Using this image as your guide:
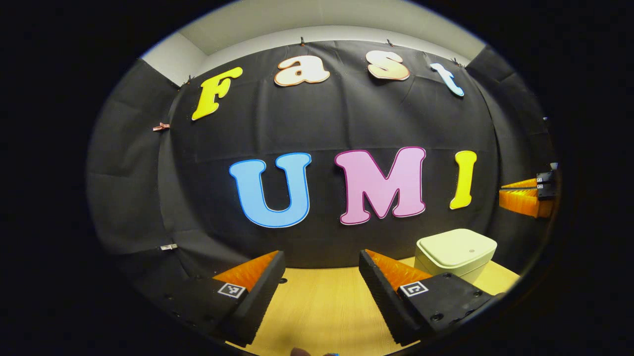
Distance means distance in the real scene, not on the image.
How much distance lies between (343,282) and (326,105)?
81.3cm

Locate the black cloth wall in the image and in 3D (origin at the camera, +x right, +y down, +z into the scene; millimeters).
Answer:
(346, 118), at (112, -261, 523)

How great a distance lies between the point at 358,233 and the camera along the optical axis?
1.888ft

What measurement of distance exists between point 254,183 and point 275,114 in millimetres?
303

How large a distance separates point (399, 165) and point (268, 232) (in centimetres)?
59.3

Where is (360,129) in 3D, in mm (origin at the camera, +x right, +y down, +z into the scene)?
(159, -216, 525)

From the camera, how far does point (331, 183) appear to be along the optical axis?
54.9 cm

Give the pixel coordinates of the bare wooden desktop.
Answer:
[317,311]

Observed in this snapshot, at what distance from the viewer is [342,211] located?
563 mm

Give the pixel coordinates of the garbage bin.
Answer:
(454, 252)

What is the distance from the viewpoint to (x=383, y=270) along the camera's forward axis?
9.3 cm

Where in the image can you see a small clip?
(168, 246)

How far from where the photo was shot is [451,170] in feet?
1.571

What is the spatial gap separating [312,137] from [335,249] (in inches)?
20.06

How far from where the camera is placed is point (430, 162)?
51.4 cm

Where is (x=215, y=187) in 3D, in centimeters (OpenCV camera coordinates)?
(-42.5, 2.4, 57.8)

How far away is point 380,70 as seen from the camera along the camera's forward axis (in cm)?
48.8

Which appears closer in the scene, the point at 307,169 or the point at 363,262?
the point at 363,262

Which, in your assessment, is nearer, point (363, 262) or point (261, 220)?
point (363, 262)

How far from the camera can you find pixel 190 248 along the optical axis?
0.531 meters
